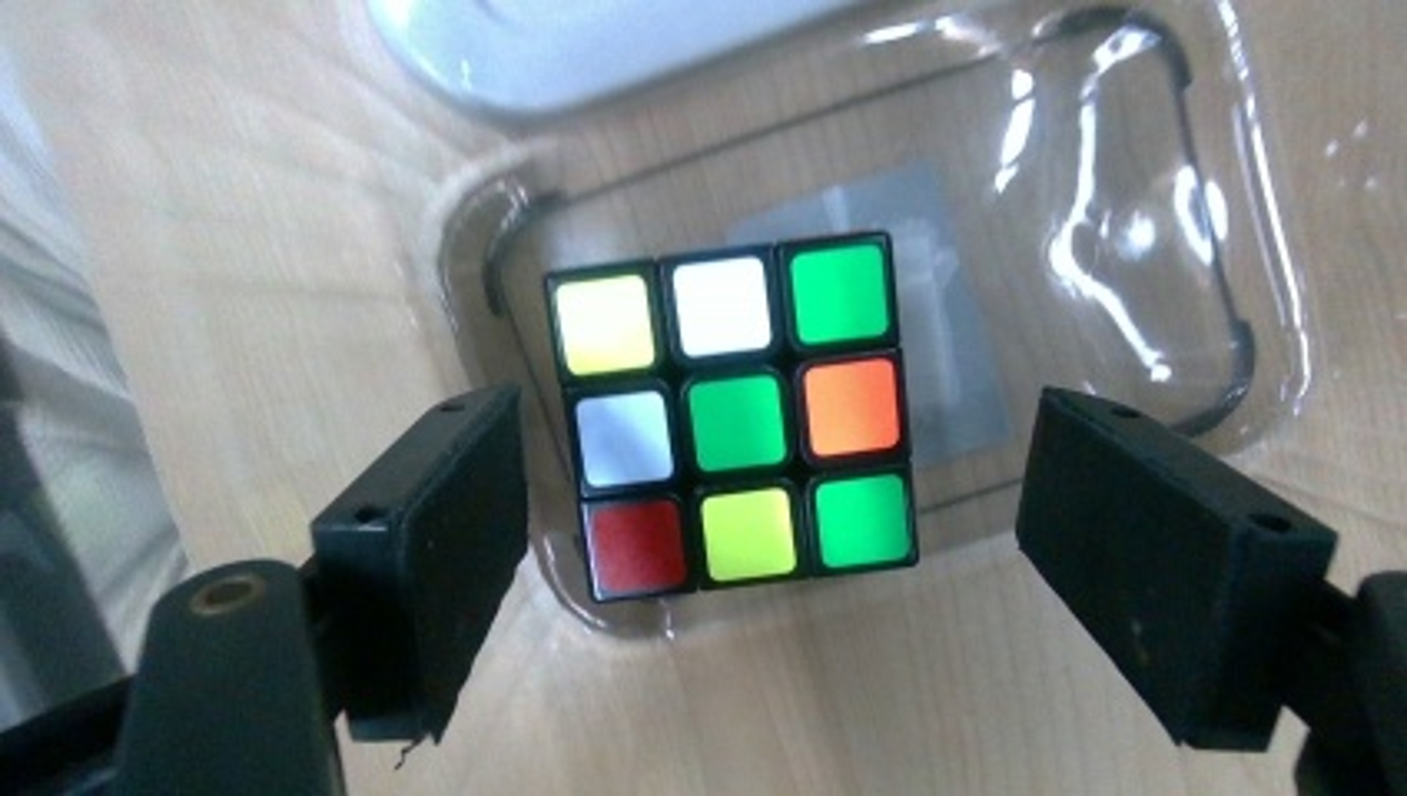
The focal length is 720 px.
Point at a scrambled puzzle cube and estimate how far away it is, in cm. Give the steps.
Location: (735, 416)
Endpoints: (572, 436), (902, 397)
Apparent span = √((902 - 572)² + (436 - 397)²) = 332 px
Physical span ≈ 5.2 cm
Distance from the camera = focal length · physical span / apparent span = 720 · 5.2 / 332 = 11.3 cm
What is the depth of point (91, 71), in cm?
16.8
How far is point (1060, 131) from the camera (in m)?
0.17
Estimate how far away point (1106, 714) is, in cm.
18.9
